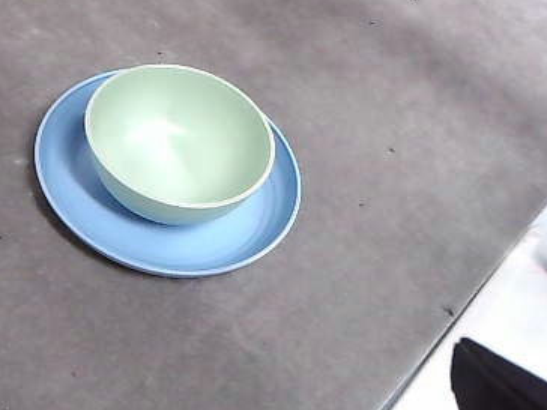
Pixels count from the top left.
Input: To back the gripper away from the green bowl near (178,141) along the image's horizontal axis, should it move left or right?
A) left
B) right
Output: B
Input: In the camera image, which side of the blue plate near (229,242) is the gripper on: left or right?
A) left
B) right
Output: A
Input: For reaching the green bowl near (178,141), does the blue plate near (229,242) go up or down in the picture?
A) up
B) down
Output: A
